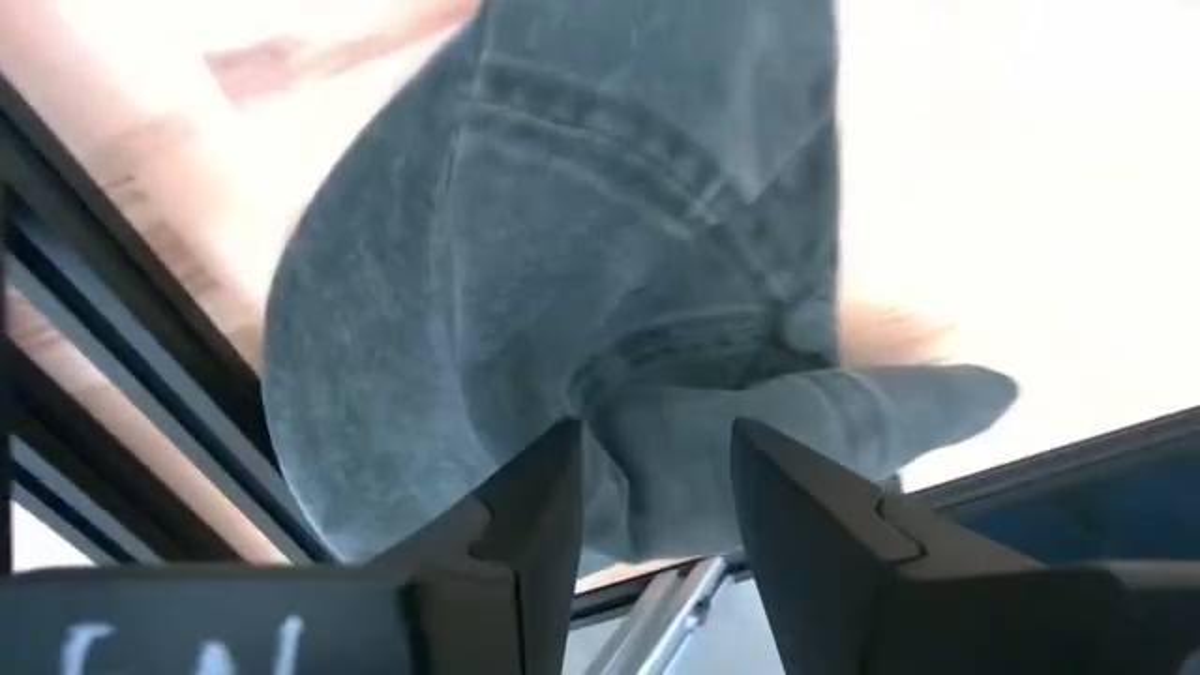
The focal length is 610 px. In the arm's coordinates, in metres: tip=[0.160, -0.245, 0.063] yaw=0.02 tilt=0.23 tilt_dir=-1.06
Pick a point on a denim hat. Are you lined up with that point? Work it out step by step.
Denim hat: pixel (657, 441)
Going straight down, the gripper lands at: (617, 292)
Error right in the picture ≈ 0.006 m
Error up in the picture ≈ -0.020 m
Picture right, in the arm's axes = (cos(yaw), sin(yaw)) = (cos(0.02), sin(0.02)) = (1.000, 0.020)
Picture up, in the arm's axes = (-sin(yaw), cos(yaw)) = (-0.020, 1.000)
Move = error right × picture right + error up × picture up = 0.006 × (1.000, 0.020) + (-0.020) × (-0.020, 1.000) = (0.006, -0.020) m
Target = tip + move = (0.160, -0.245) + (0.006, -0.020) = (0.166, -0.265) m
Length of the move = √(0.006² + (-0.020)²) = 0.021 m
Lined up (within 0.02 m)? 0.021 ≥ 0.02, so no
